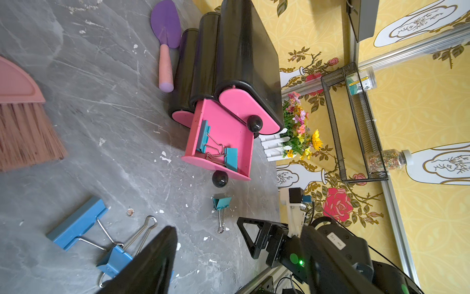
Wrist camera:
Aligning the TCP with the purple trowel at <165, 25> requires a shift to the left.
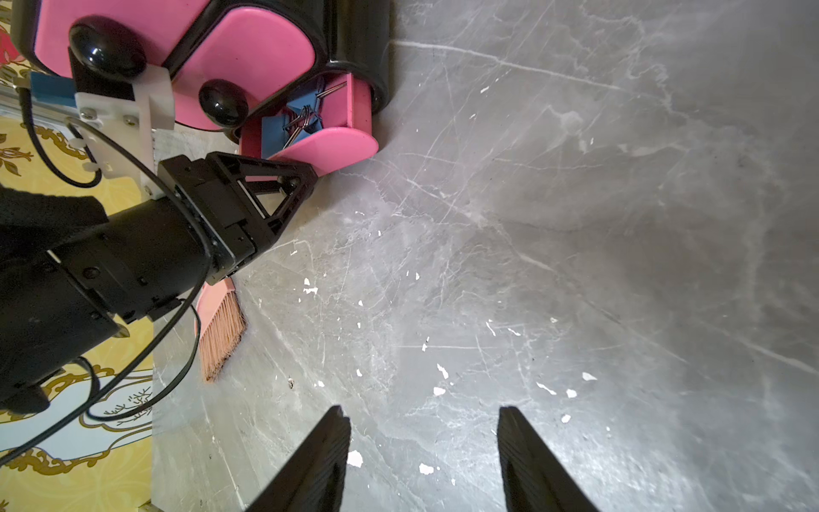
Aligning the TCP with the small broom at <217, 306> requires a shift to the left.
